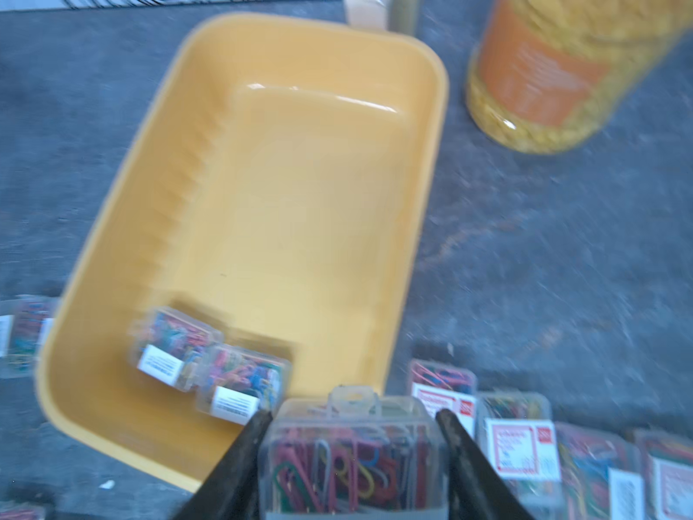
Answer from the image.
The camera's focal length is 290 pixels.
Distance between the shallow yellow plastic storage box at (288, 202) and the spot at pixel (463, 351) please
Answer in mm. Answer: 213 mm
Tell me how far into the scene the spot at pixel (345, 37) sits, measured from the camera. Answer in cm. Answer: 26.4 cm
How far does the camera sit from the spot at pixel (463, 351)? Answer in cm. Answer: 25.3 cm
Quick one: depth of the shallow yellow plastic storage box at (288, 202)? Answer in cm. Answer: 30.0 cm
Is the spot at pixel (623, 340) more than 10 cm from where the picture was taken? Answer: Yes
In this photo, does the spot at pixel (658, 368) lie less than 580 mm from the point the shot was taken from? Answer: Yes
